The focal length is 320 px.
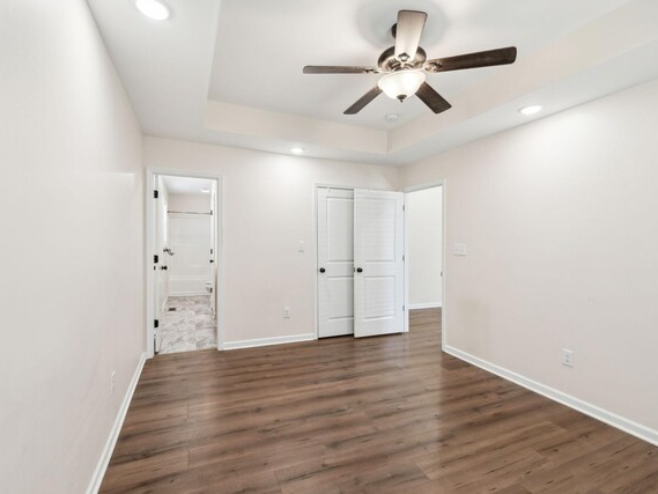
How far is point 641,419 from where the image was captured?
2270mm

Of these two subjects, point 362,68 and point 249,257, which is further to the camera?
point 249,257

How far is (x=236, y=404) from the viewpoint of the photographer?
2.54m

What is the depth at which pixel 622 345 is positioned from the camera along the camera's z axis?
2.39 m

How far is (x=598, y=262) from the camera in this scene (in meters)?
2.53

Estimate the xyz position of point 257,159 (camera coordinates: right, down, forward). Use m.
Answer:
(-0.90, -1.10, 3.91)

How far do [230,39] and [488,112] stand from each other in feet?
7.25

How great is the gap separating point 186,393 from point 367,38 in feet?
10.4

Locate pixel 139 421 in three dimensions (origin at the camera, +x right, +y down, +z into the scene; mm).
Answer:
(-1378, 1265, 2245)

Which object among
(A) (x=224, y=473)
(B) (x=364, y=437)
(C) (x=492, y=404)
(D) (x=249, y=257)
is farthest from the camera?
(D) (x=249, y=257)

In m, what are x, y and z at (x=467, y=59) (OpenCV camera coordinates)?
(0.83, -1.12, 1.92)

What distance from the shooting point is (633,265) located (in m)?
2.34

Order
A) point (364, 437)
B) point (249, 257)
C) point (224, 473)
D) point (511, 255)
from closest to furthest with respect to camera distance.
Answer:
point (224, 473)
point (364, 437)
point (511, 255)
point (249, 257)

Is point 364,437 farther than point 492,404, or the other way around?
point 492,404

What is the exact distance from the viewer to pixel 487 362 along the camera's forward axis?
3395 mm

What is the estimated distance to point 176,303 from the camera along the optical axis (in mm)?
6749

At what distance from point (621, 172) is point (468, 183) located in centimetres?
138

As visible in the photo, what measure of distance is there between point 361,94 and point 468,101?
1.00 m

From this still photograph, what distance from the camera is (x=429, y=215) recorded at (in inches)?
259

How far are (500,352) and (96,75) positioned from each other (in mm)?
3935

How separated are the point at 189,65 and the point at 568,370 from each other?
3.75m

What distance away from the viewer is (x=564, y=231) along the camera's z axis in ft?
8.98

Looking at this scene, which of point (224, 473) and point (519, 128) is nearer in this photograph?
point (224, 473)
